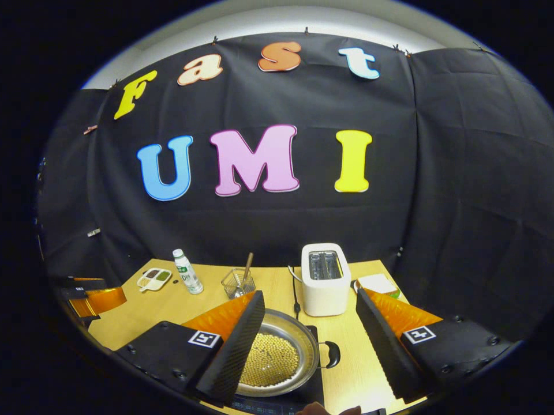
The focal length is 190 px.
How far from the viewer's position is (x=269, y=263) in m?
0.920

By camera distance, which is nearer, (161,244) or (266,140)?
(266,140)

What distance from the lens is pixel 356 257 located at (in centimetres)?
90.5

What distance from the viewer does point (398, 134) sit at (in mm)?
728

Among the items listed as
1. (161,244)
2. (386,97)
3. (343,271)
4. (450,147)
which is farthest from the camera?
(161,244)

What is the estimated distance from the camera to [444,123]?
0.549 meters

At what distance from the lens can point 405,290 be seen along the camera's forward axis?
0.812 metres

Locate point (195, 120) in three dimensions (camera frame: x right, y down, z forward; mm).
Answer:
(-408, -467, 747)

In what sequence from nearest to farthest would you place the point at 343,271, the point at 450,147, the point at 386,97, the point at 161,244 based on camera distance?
the point at 343,271
the point at 450,147
the point at 386,97
the point at 161,244

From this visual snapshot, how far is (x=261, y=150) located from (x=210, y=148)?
24.1 centimetres

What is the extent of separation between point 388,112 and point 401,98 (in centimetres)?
16.6

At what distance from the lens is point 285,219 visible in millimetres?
856

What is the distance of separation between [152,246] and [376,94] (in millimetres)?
1522

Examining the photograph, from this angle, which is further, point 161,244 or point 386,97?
point 161,244

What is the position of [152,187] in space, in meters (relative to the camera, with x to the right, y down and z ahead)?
(-0.656, -0.119, 0.810)

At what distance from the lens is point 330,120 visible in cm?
73.5

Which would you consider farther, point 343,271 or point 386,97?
point 386,97

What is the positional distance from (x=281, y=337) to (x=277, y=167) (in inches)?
27.77

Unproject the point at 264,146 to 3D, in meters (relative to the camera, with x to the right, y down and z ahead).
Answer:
(-0.061, -0.299, 0.774)

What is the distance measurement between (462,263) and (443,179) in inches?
18.69

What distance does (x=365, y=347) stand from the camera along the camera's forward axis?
0.297 metres

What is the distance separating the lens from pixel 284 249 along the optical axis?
0.896m

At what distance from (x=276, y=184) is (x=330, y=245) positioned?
15.03 inches
